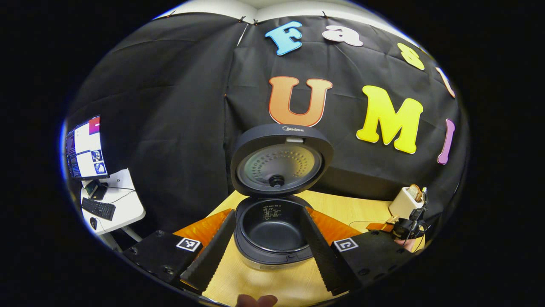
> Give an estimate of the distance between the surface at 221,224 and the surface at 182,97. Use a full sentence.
The distance of the surface at 221,224 from the surface at 182,97 is about 78.0 cm.
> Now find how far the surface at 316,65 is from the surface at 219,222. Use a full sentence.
Measured point to point, the surface at 219,222 and the surface at 316,65 are 75.1 cm apart.
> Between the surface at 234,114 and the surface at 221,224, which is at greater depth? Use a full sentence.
Of the surface at 234,114 and the surface at 221,224, the one sitting further away is the surface at 234,114.
